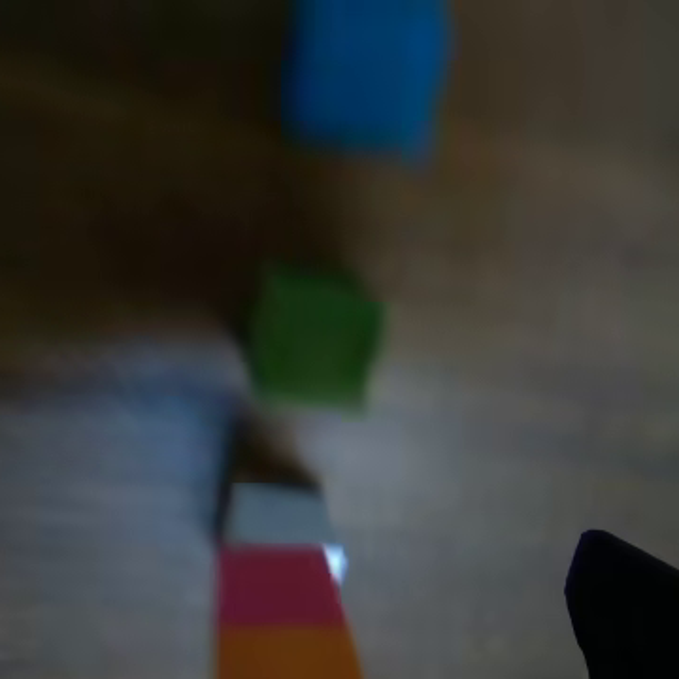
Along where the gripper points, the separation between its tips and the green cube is 2 inches.
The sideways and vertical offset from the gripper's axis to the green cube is 0 inches right and 1 inch up.
